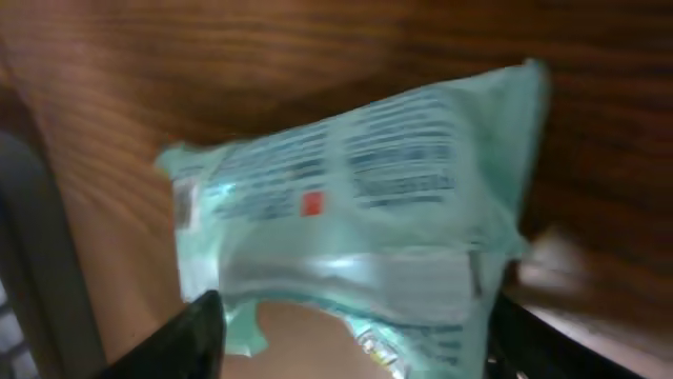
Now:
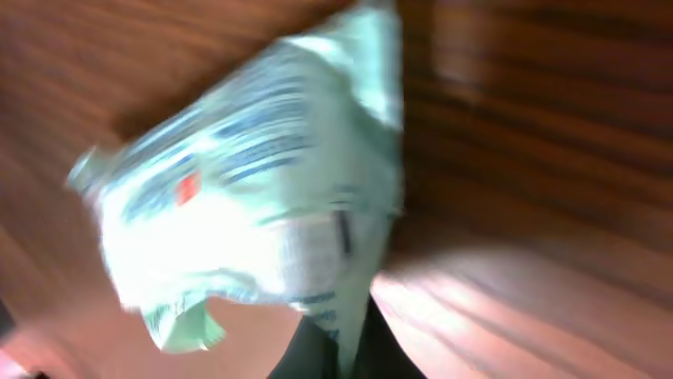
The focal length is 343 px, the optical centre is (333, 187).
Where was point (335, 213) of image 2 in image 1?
moved
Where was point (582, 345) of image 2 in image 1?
out of view
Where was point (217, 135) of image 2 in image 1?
moved
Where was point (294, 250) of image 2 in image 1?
moved
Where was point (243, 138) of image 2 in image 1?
moved
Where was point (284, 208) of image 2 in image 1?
moved
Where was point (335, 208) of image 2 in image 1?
moved
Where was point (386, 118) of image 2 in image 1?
moved
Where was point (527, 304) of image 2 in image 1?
out of view
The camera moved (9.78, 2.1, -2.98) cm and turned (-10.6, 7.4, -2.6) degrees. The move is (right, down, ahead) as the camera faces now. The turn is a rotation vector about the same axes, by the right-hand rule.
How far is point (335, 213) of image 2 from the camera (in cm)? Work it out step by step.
Match in image 1: it moved, so can't triangulate
Depth by eye ≈ 7.2 cm
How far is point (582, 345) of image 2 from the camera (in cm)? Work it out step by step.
Match in image 1: out of view, so can't triangulate
Depth by eye ≈ 9.1 cm
